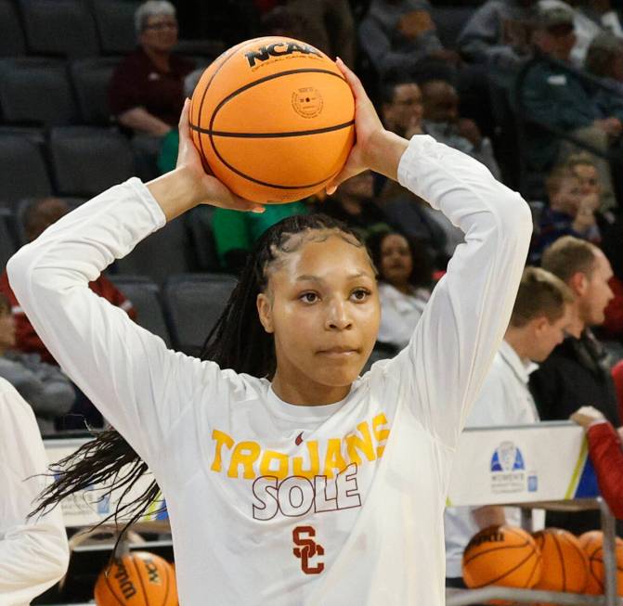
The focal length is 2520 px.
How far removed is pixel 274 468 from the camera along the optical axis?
465cm

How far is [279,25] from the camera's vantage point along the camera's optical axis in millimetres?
15490

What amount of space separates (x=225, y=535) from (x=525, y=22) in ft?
44.3

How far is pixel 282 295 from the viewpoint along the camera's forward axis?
15.9ft

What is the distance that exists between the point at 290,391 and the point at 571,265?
21.4 ft

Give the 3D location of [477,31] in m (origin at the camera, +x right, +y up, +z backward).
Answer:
(1.19, 1.95, -18.10)

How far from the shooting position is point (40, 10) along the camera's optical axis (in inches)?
647

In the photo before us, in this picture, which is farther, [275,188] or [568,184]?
[568,184]

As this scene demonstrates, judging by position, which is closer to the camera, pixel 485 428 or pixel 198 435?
pixel 198 435

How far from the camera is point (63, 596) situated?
32.8 ft

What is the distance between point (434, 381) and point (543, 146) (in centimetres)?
1150

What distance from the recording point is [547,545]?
9.24m

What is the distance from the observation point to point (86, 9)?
1669cm

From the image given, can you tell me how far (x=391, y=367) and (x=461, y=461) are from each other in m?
4.00

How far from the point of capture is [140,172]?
14.7 m

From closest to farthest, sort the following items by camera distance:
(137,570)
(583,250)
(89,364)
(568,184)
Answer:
(89,364) < (137,570) < (583,250) < (568,184)

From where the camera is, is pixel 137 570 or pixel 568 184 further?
pixel 568 184

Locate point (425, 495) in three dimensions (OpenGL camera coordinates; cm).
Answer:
(21, -36, -470)

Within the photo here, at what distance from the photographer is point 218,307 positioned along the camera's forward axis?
41.3 ft

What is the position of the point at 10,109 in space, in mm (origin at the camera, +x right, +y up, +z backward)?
(-1816, 1172, -15238)

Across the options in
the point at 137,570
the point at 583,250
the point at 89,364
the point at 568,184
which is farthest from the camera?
the point at 568,184

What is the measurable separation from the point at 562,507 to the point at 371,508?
501 cm

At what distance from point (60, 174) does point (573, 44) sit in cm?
483
